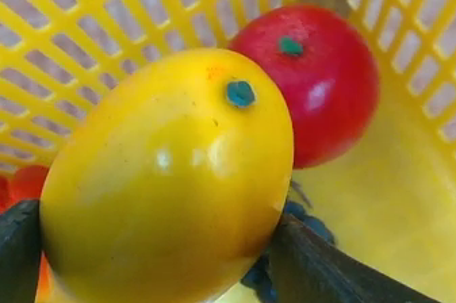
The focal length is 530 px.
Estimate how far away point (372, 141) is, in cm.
28.8
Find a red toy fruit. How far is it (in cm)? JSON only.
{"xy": [318, 60], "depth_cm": 23.4}
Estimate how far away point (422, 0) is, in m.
0.220
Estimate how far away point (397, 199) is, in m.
0.282
